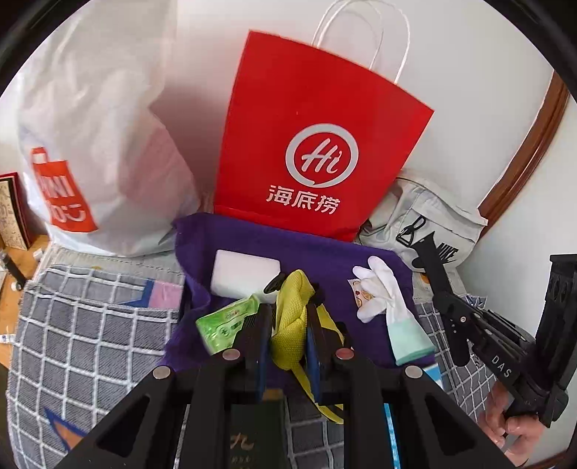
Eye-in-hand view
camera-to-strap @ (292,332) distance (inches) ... 3.9
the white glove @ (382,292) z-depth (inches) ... 11.6
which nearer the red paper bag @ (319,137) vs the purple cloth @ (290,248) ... red paper bag
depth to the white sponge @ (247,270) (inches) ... 10.3
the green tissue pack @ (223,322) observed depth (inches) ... 8.2
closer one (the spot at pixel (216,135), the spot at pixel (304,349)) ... spot at pixel (304,349)
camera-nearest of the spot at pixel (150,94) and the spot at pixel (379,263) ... spot at pixel (150,94)
